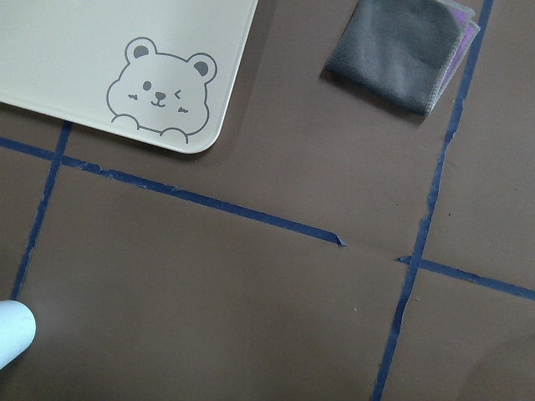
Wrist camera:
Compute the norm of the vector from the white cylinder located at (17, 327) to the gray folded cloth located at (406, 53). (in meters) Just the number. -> 0.479
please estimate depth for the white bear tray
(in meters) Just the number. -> 0.416
